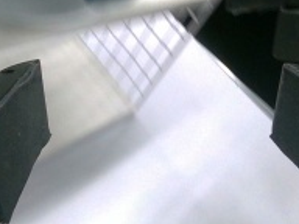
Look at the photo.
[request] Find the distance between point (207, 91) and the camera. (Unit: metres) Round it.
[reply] 0.55 m
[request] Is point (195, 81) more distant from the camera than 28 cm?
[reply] yes
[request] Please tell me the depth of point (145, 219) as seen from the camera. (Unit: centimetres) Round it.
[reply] 37 cm
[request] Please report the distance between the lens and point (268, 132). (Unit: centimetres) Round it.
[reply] 56 cm
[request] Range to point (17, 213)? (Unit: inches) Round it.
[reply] 13 in
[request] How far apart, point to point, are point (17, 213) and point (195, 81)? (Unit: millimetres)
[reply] 337 mm
